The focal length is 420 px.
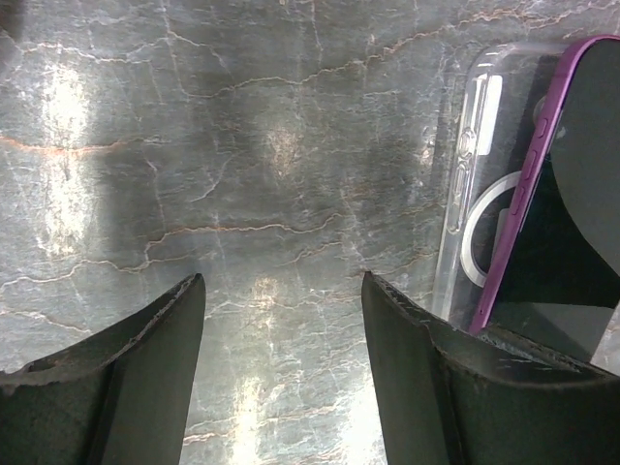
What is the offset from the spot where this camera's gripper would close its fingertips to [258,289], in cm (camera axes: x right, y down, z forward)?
(-1.1, 0.3, 1.2)

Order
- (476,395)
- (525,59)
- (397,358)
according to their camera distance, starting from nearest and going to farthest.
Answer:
(476,395)
(397,358)
(525,59)

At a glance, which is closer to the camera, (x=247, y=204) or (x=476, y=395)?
(x=476, y=395)

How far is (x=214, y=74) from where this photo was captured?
5.14 inches

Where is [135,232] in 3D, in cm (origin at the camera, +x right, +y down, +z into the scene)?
(-5.9, 0.0, 13.8)

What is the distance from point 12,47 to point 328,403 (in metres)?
0.178

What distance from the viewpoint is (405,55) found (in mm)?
149

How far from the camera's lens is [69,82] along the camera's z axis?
0.118 m

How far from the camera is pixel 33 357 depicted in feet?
0.462

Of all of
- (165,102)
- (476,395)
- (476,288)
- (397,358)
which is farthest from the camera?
(476,288)

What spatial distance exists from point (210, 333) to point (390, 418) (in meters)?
0.078

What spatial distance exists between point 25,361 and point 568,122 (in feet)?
0.720

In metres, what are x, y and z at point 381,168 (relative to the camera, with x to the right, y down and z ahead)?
(0.027, -0.024, 0.160)

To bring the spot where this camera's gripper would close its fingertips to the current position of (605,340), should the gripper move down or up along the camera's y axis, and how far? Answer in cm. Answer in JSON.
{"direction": "down", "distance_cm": 4.2}

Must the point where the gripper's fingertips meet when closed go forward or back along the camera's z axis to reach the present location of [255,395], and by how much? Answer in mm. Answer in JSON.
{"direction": "forward", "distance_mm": 28}

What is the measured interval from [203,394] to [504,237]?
0.142 metres

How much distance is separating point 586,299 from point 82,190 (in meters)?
0.224

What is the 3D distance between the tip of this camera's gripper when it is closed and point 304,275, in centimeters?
1.8

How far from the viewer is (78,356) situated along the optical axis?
76mm

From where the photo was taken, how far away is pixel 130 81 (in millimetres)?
123

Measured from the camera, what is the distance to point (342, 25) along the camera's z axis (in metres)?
0.138

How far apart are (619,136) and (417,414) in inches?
6.12

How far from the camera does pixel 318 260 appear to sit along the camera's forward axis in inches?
6.48

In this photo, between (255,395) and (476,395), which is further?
(255,395)

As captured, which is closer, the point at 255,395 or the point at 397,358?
the point at 397,358

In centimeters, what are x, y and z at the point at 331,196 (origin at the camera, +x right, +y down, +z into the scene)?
(0.8, -1.4, 15.8)

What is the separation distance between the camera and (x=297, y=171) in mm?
150
